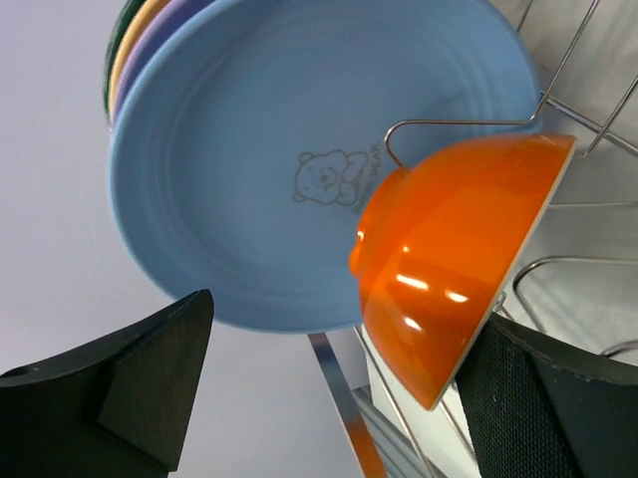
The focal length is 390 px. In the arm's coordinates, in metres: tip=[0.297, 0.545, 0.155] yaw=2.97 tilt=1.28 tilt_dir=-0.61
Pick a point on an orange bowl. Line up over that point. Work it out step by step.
Orange bowl: pixel (449, 269)
Where the gripper would land: (586, 244)
Error right in the image ≈ 0.034 m, ignoring height (the point only appears left of the landing spot because of the viewpoint)
Error up in the image ≈ 0.023 m, ignoring height (the point only appears below the landing spot because of the viewpoint)
Image right, in the arm's axes = (cos(yaw), sin(yaw)) = (cos(2.97), sin(2.97)) = (-0.985, 0.171)
Image up, in the arm's axes = (-sin(yaw), cos(yaw)) = (-0.171, -0.985)
Move = error right × image right + error up × image up = 0.034 × (-0.985, 0.171) + 0.023 × (-0.171, -0.985) = (-0.037, -0.017) m
Target = tip + move = (0.297, 0.545) + (-0.037, -0.017) = (0.260, 0.528) m
Distance to move = √((-0.037)² + (-0.017)²) = 0.041 m
Lined up before moving (within 0.02 m)? 0.041 ≥ 0.02, so no
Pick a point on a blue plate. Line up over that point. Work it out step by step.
Blue plate: pixel (299, 149)
Where the gripper would land: (586, 244)
Error right in the image ≈ -0.057 m
Error up in the image ≈ 0.042 m
Image right, in the arm's axes = (cos(yaw), sin(yaw)) = (cos(2.97), sin(2.97)) = (-0.985, 0.171)
Image up, in the arm's axes = (-sin(yaw), cos(yaw)) = (-0.171, -0.985)
Move = error right × image right + error up × image up = -0.057 × (-0.985, 0.171) + 0.042 × (-0.171, -0.985) = (0.049, -0.051) m
Target = tip + move = (0.297, 0.545) + (0.049, -0.051) = (0.346, 0.494) m
Distance to move = √(0.049² + (-0.051)²) = 0.071 m
Lined up before moving (within 0.02 m)? 0.071 ≥ 0.02, so no
